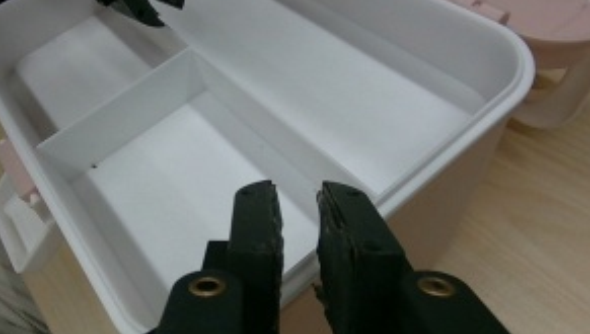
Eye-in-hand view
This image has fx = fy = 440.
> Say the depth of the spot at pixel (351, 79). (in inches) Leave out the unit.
7.7
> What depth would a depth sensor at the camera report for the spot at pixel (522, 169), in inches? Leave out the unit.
11.0
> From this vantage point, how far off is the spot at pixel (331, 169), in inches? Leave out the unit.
6.6
